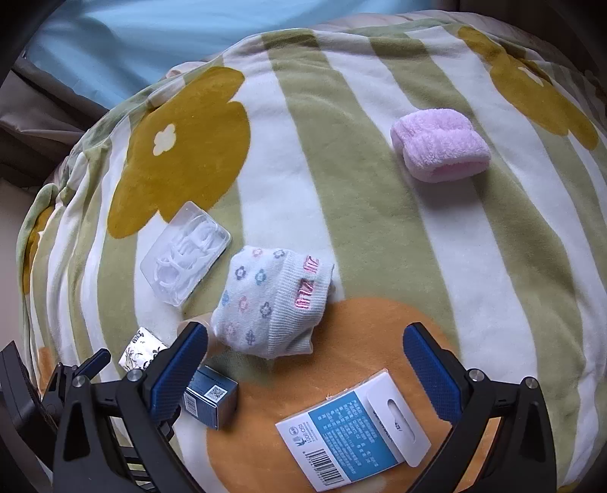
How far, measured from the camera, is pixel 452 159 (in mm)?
126

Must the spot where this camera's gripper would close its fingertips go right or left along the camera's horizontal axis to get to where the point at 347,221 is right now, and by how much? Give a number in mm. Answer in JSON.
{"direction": "right", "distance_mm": 30}

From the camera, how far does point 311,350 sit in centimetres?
13.6

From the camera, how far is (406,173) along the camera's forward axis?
0.161 metres

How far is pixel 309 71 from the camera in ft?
0.673

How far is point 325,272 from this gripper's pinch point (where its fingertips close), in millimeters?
30

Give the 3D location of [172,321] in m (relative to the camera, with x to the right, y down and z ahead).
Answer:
(-0.112, 0.057, 0.170)

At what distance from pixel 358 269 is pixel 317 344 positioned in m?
0.057

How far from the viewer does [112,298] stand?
0.590 ft

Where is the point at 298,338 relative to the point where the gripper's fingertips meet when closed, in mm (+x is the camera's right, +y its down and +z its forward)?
(-4, 13, 3)

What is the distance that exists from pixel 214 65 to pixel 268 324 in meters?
0.355

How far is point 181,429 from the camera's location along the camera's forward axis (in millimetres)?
146

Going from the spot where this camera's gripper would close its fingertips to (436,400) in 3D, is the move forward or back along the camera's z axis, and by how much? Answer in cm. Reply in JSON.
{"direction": "back", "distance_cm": 6.0}

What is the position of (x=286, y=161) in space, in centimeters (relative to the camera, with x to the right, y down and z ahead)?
(-1.4, -7.7, 18.2)

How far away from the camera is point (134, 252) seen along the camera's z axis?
7.55 inches

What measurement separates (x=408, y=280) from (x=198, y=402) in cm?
17.1

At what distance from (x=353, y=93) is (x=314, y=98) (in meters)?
0.039

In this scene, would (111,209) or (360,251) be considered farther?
(111,209)

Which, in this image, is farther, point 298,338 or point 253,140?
point 253,140

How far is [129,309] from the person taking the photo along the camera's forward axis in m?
0.176

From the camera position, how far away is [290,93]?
0.200 m

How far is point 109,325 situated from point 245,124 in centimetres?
25.3

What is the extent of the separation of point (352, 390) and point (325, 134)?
19.4 cm

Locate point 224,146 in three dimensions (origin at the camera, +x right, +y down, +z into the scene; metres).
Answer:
(-0.077, -0.105, 0.200)
